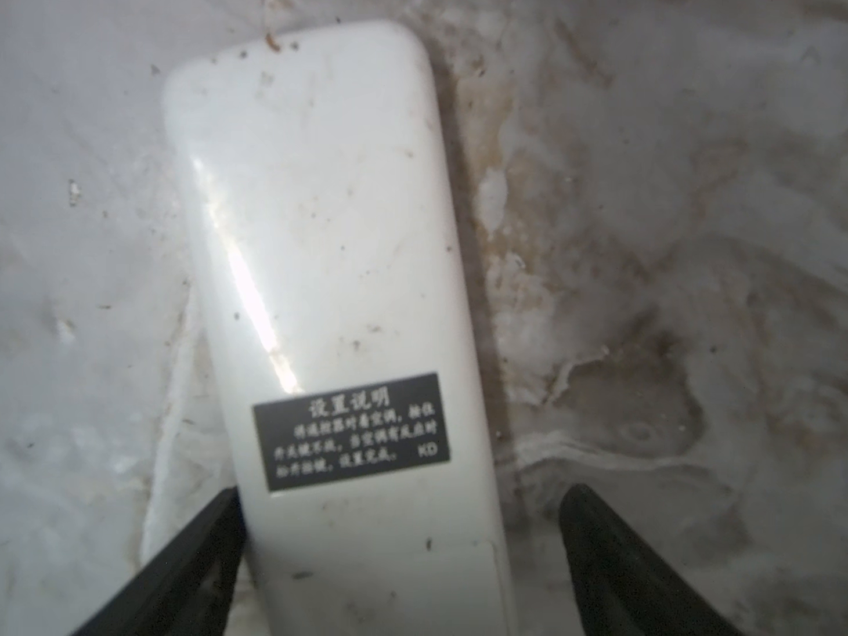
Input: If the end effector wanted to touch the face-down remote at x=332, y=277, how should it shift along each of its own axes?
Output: left: 13 mm, up: 55 mm and forward: 7 mm
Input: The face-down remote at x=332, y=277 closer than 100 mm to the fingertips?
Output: yes
